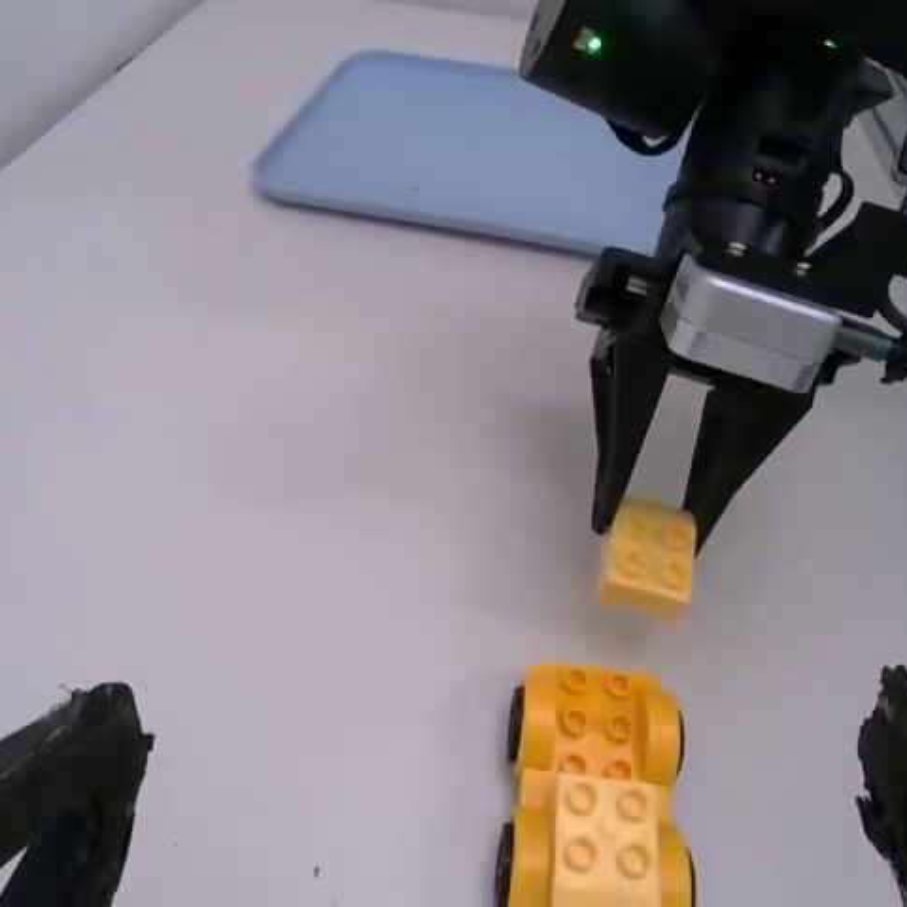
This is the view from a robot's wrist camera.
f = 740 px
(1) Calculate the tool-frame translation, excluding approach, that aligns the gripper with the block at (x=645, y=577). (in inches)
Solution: right 2.1 inches, then down 3.3 inches
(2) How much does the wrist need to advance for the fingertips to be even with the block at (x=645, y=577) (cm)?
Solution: 15.4 centimeters
